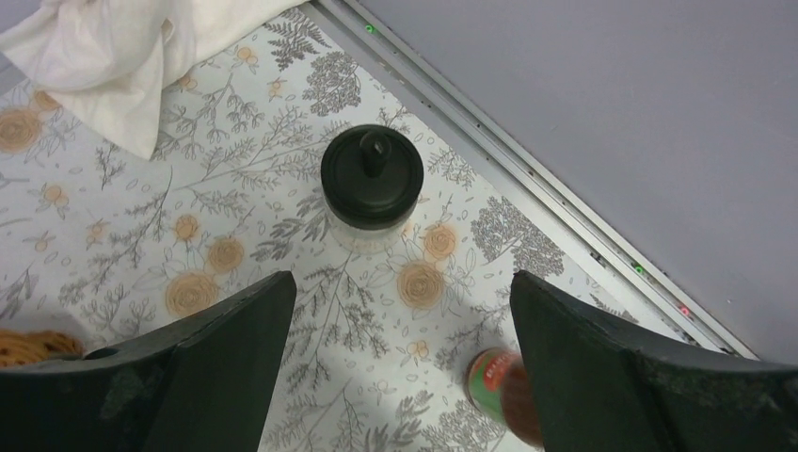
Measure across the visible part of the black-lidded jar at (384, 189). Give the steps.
True size ≈ 5.8 cm
Edges: (323, 189), (421, 189)
Size in the image = 421 − 323 = 98 px
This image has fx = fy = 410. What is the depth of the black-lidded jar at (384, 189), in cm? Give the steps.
Distance = focal length × true size ÷ size in the image = 410 × 5.8 ÷ 98 = 24.3 cm
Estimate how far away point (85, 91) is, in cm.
33.5
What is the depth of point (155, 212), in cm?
32.9
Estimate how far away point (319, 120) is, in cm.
36.4
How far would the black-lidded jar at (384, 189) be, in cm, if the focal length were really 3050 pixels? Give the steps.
Distance = focal length × true size ÷ size in the image = 3050 × 5.8 ÷ 98 = 180.5 cm
